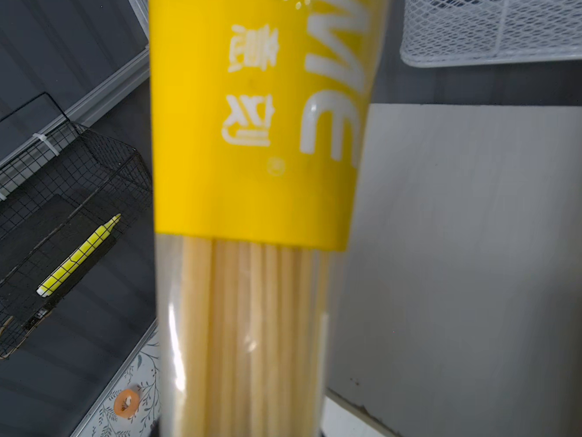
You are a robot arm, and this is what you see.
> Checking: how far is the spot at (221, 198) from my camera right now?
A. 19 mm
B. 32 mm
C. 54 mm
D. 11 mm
C
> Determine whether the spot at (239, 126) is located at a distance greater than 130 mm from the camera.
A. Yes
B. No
B
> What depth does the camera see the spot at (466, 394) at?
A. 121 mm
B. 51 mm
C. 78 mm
A
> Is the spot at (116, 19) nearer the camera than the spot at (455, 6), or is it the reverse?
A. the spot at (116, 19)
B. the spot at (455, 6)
B
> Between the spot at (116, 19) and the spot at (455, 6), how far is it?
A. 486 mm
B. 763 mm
A
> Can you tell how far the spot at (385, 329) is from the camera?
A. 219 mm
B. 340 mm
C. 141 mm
C
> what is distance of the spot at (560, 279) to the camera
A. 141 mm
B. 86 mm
A
